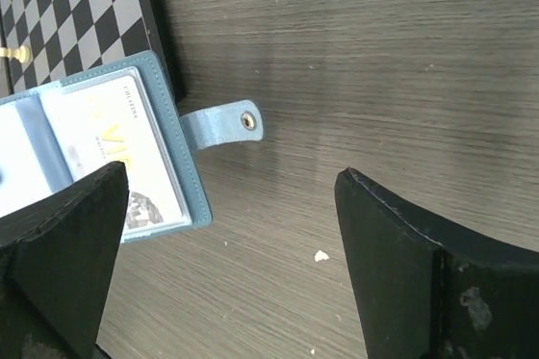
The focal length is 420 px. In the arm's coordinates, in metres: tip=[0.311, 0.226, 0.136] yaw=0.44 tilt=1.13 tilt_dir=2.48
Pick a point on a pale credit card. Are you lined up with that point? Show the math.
Pale credit card: pixel (105, 133)
Going straight down, the gripper lands at: (379, 168)
Gap right in the picture ≈ -0.105 m
Gap up in the picture ≈ 0.019 m
Picture right, in the arm's axes = (cos(yaw), sin(yaw)) = (cos(0.44), sin(0.44)) = (0.905, 0.426)
Picture up, in the arm's axes = (-sin(yaw), cos(yaw)) = (-0.426, 0.905)
Move = gap right × picture right + gap up × picture up = -0.105 × (0.905, 0.426) + 0.019 × (-0.426, 0.905) = (-0.103, -0.028) m
Target = tip + move = (0.311, 0.226) + (-0.103, -0.028) = (0.208, 0.198) m
Distance to move = √((-0.103)² + (-0.028)²) = 0.107 m
Lined up (within 0.02 m)? 0.107 ≥ 0.02, so no
